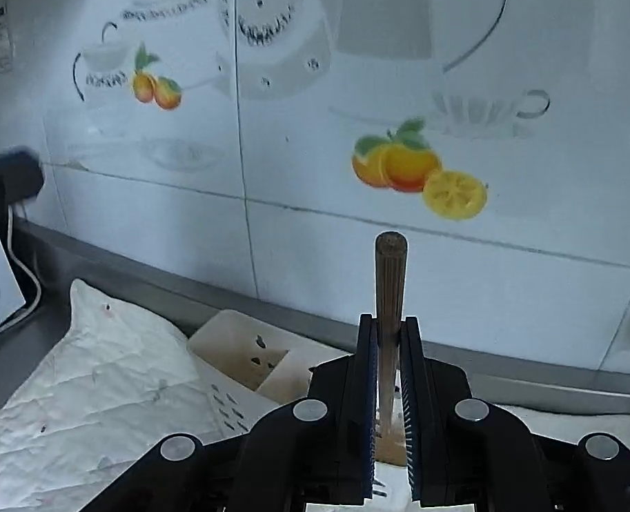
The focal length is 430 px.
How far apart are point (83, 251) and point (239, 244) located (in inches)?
11.02

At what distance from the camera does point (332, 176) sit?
0.319 meters

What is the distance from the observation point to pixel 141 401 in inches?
17.47

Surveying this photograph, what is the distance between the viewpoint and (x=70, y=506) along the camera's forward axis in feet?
1.048

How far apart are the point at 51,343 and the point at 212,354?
365mm

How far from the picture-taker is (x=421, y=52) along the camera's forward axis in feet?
0.800

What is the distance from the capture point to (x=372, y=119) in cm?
28.2

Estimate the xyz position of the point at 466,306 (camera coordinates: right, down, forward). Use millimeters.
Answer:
(121, 42, 328)

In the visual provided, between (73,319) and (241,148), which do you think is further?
(73,319)

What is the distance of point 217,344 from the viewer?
13.79 inches

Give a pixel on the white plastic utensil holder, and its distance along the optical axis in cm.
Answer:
(239, 363), 36.6 cm

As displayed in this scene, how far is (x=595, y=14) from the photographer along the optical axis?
183 millimetres

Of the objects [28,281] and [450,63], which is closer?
[450,63]

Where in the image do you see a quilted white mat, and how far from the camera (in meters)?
(81,415), 0.419 meters

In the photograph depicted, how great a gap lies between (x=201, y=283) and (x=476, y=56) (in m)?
0.348

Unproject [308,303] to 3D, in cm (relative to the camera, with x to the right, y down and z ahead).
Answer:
(-0.7, 4.5, 39.8)

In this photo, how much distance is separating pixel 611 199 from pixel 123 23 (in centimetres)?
43.5

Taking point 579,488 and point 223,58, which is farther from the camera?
point 223,58

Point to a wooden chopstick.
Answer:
(389, 277)

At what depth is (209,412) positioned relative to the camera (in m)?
0.435
